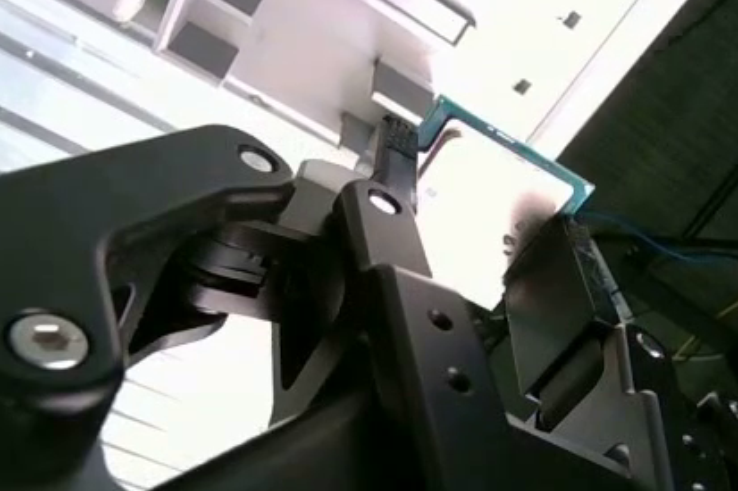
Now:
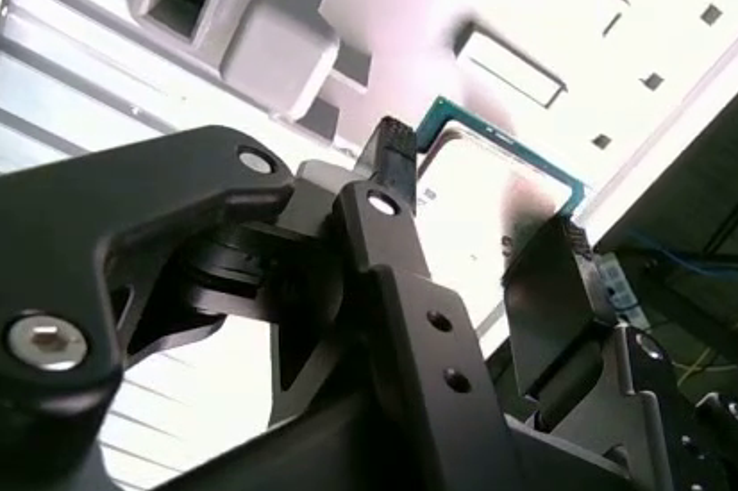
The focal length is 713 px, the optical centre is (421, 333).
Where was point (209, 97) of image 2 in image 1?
[99, 36]
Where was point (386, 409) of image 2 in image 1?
on the gripper
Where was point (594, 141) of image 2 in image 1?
[514, 87]
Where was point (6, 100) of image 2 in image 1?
out of view
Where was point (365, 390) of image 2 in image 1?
on the gripper
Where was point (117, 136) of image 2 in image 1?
[10, 81]
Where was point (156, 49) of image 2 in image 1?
out of view
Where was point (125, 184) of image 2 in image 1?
on the gripper
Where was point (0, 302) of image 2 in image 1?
on the gripper
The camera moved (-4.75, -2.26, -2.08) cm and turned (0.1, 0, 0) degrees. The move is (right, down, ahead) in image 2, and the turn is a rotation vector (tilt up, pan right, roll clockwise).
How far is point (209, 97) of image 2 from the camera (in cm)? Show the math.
Same point in image 1: (99, 36)
Lens distortion: small
Without the rotation = (99, 36) rotated by (-0.1, 0, 0) degrees = (99, 37)
Shift in x = 99 − 209 = -110 px
Pixels from centre = 99 − 421 = -322 px
Depth = (focal length × move right − pixels from centre × move ahead) ÷ shift = (713 × (-4.75) − (-322) × (-2.08)) ÷ (-110) = (-3386.75 − 669.76) ÷ (-110) = -4056.51 ÷ (-110) = 36.9 cm
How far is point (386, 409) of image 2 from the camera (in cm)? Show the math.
Same point in image 1: it moves with the camera, so can't triangulate
Depth ≈ 8.2 cm
